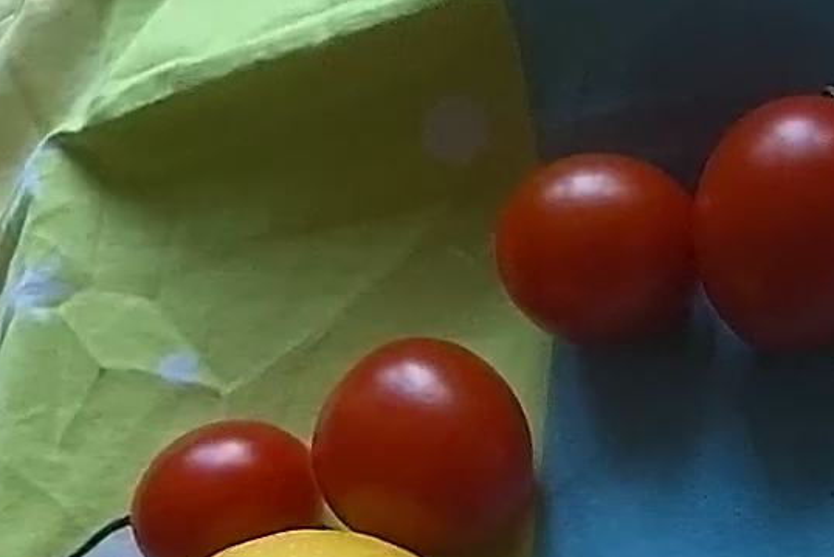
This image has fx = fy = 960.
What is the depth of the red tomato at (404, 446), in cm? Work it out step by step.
Real size: about 3.1 cm
Edge pixels: (313, 446), (530, 446)
Apparent size = 530 - 313 = 217 px
Depth = focal length * real size / apparent size = 960 * 3.1 / 217 = 13.7 cm
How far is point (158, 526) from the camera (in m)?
0.155
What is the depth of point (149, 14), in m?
0.216
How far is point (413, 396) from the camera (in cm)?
13.1
